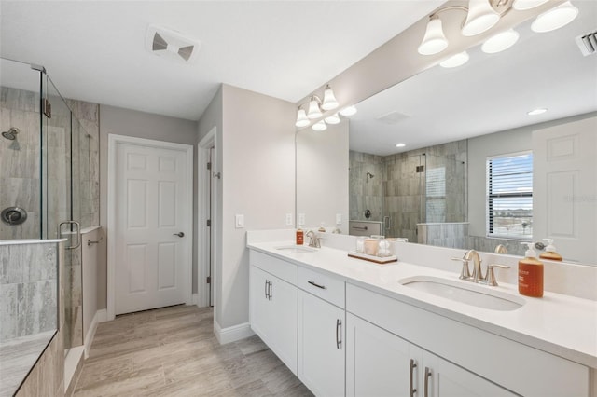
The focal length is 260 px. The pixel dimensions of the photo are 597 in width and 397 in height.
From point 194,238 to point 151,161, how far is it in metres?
1.08

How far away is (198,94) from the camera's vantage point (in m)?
2.61

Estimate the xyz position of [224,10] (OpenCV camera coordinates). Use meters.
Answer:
(-0.44, -1.11, 1.50)

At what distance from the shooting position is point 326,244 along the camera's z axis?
2.41m

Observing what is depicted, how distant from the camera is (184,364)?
201 cm

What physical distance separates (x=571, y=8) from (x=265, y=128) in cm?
211

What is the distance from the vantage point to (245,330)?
243 cm

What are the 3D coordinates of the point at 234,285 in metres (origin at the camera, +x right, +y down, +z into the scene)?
(-0.60, 0.82, 2.40)

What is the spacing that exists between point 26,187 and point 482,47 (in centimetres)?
301

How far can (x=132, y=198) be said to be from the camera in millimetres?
3016

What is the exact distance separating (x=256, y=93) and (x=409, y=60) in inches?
57.4

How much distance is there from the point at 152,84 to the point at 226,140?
87 centimetres

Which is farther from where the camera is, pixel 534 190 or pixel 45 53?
pixel 45 53

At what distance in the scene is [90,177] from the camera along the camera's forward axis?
2.75m

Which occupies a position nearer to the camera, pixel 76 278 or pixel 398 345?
pixel 398 345

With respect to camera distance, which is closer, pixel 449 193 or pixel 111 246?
pixel 449 193

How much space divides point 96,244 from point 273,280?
211cm

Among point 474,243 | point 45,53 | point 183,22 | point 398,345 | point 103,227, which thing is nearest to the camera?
point 398,345

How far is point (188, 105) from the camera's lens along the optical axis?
289 cm

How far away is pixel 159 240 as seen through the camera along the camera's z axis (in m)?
3.17

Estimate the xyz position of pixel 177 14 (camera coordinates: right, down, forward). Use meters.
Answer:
(-0.72, -1.11, 1.53)

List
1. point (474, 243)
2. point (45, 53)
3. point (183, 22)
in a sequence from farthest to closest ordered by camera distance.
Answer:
point (45, 53)
point (183, 22)
point (474, 243)

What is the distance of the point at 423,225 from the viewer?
162 cm
